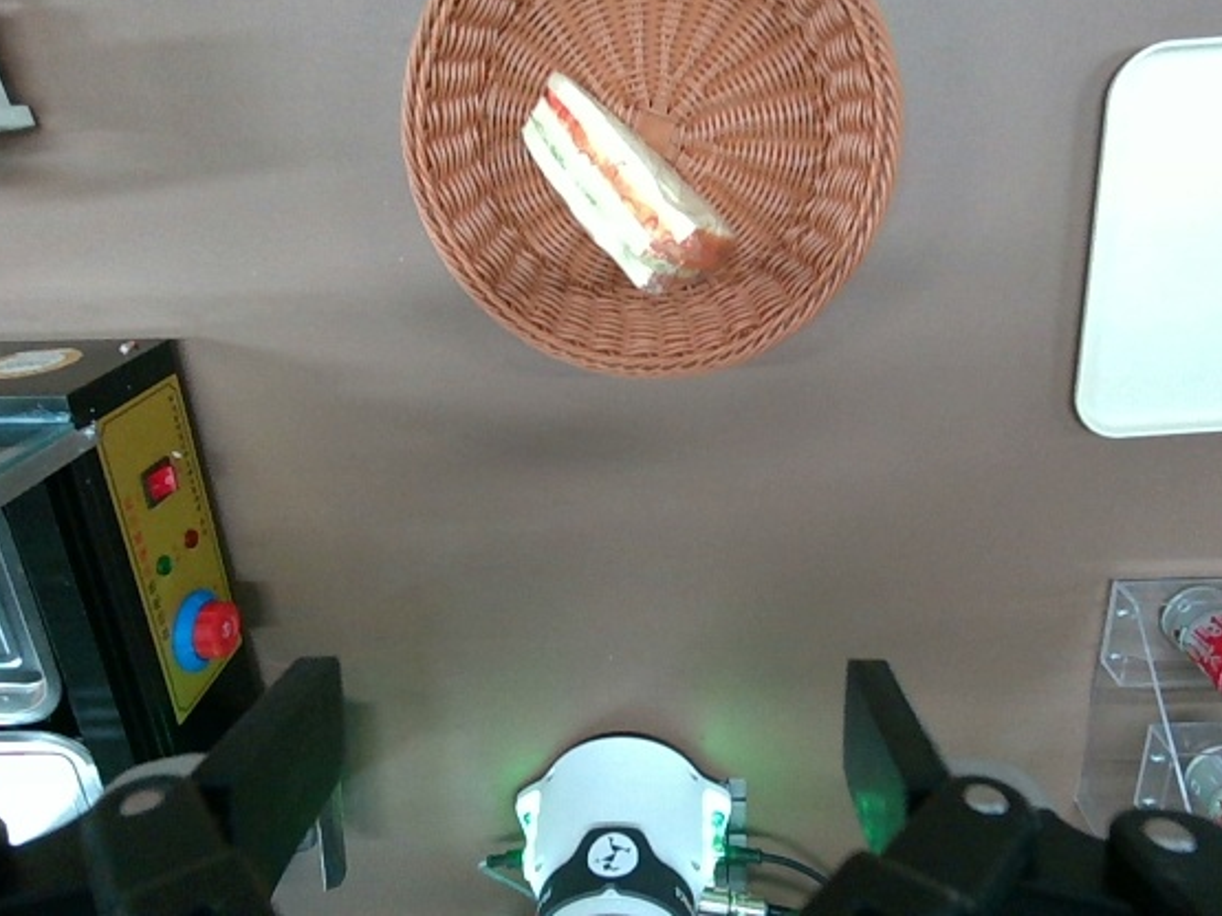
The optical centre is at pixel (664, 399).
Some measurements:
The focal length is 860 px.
Input: With the camera at the origin and axes x right, y down, z forward, what are the coordinates of the sandwich in millimetres?
Output: -25, -116, 474
